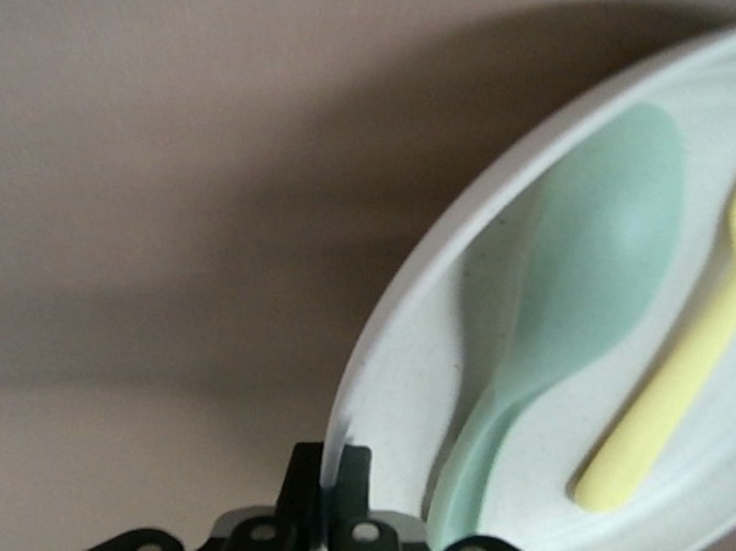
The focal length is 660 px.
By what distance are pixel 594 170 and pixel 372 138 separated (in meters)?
0.05

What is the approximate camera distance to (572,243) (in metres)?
0.15

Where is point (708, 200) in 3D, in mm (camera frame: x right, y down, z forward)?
(84, -18, 160)

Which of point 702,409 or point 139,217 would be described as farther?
point 702,409

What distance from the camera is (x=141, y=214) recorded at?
0.552 feet

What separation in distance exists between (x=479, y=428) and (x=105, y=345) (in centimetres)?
10.9

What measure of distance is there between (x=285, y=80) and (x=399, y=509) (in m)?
0.12

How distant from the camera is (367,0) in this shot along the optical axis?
0.473 feet

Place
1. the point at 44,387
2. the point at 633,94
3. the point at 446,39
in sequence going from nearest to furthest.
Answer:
the point at 633,94
the point at 446,39
the point at 44,387

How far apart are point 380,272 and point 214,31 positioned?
0.08 metres

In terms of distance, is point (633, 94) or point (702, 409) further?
point (702, 409)

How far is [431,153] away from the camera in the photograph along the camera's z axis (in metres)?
0.17

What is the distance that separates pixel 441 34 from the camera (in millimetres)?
150

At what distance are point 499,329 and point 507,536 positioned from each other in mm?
83

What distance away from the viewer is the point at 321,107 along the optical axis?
15.7 centimetres

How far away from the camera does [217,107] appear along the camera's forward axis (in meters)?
0.15

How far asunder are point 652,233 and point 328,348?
0.318 ft

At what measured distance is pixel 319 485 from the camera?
0.15 m

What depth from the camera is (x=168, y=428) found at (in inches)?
8.40

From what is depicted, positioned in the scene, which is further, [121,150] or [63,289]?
[63,289]

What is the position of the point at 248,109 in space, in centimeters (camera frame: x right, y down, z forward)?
(-2.8, -4.0, 15.5)

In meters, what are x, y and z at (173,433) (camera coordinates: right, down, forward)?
(-0.063, 0.051, 0.215)

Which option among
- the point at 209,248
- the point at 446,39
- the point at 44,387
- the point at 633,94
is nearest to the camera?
the point at 633,94
